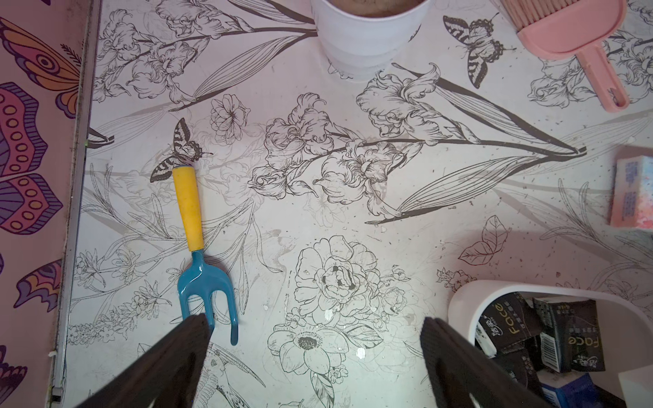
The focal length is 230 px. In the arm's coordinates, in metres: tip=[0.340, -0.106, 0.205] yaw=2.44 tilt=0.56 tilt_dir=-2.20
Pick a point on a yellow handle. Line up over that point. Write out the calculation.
Yellow handle: at (184, 172)
Where the gripper would land: (325, 257)
Error right in the picture ≈ -0.177 m
Error up in the picture ≈ 0.102 m
Picture right, in the arm's axes = (cos(yaw), sin(yaw)) = (cos(2.44), sin(2.44)) = (-0.764, 0.645)
Picture up, in the arm's axes = (-sin(yaw), cos(yaw)) = (-0.645, -0.764)
Move = error right × picture right + error up × picture up = -0.177 × (-0.764, 0.645) + 0.102 × (-0.645, -0.764) = (0.069, -0.192) m
New position = tip + move = (0.340, -0.106) + (0.069, -0.192) = (0.409, -0.298) m
Distance to move = √(0.069² + (-0.192)²) = 0.204 m
Already lined up (within 0.02 m)? 0.204 ≥ 0.02, so no
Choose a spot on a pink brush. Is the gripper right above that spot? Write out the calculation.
Pink brush: at (563, 29)
Where the gripper would land: (325, 257)
Error right in the picture ≈ 0.293 m
Error up in the picture ≈ 0.262 m
Picture right, in the arm's axes = (cos(yaw), sin(yaw)) = (cos(2.44), sin(2.44)) = (-0.764, 0.645)
Picture up, in the arm's axes = (-sin(yaw), cos(yaw)) = (-0.645, -0.764)
Move = error right × picture right + error up × picture up = 0.293 × (-0.764, 0.645) + 0.262 × (-0.645, -0.764) = (-0.393, -0.011) m
New position = tip + move = (0.340, -0.106) + (-0.393, -0.011) = (-0.053, -0.117) m
Distance to move = √((-0.393)² + (-0.011)²) = 0.393 m
Lined up (within 0.02 m)? 0.393 ≥ 0.02, so no
